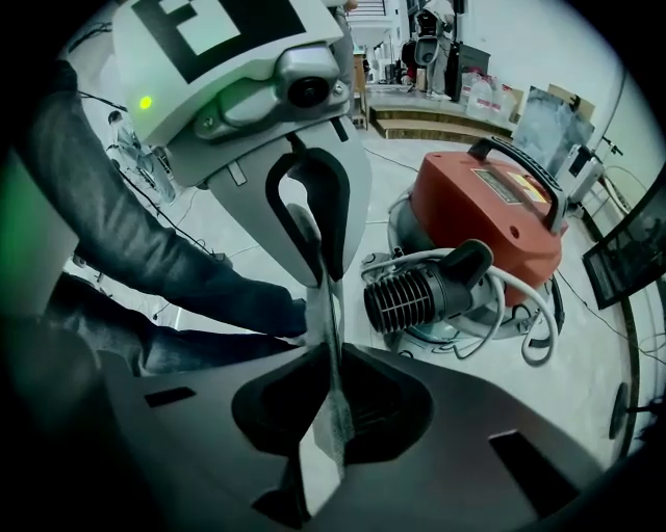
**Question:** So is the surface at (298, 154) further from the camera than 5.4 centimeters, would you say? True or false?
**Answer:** true

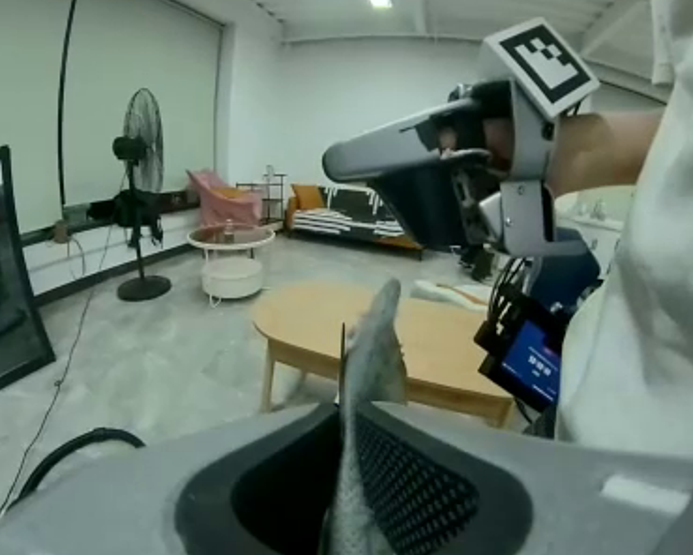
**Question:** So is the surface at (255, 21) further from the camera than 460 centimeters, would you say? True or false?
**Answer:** false

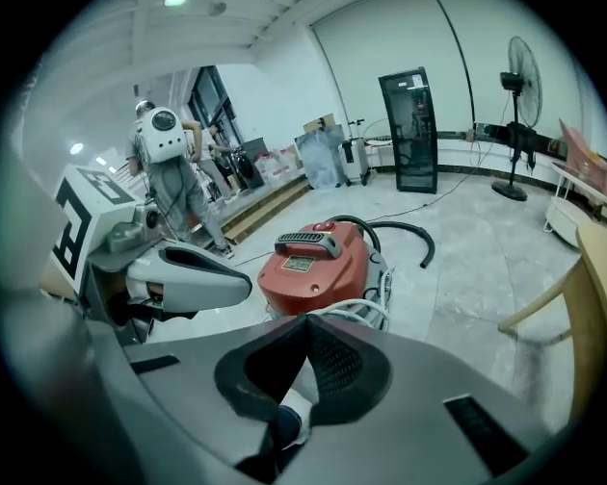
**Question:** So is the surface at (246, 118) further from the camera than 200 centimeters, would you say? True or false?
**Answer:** true

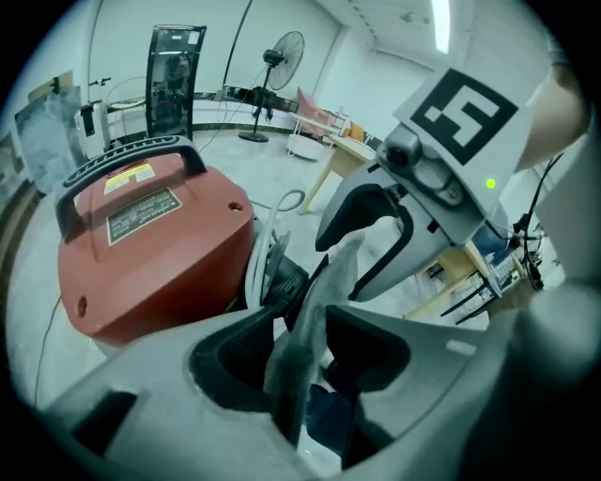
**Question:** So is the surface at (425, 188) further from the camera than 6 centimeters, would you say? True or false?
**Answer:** true

